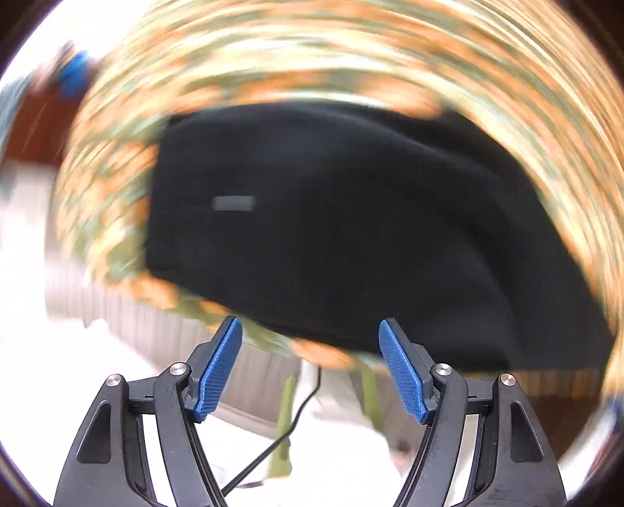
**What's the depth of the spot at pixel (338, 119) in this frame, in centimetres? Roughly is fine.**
18 centimetres

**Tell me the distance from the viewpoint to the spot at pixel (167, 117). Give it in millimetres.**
220 millimetres

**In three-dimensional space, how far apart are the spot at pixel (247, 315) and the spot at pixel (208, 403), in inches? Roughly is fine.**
6 inches

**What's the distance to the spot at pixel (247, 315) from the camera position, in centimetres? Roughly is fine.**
21 centimetres

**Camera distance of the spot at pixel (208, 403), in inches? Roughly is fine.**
3 inches

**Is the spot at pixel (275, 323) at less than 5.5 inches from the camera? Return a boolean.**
false

